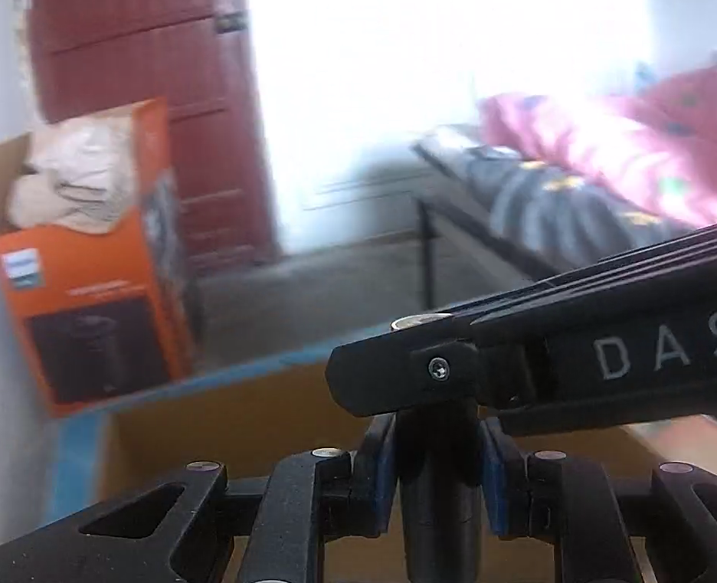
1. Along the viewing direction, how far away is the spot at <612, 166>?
Relative to the camera, the spot at <612, 166> sits at a depth of 84 centimeters.
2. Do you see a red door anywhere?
Yes.
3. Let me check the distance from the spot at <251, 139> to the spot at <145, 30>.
The actual distance between the spot at <251, 139> and the spot at <145, 30> is close to 55 centimeters.
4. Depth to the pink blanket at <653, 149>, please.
Relative to the camera, the pink blanket at <653, 149> sits at a depth of 82 centimeters.
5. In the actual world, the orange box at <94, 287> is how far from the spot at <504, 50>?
In the real scene, the orange box at <94, 287> and the spot at <504, 50> are separated by 162 centimeters, point to point.
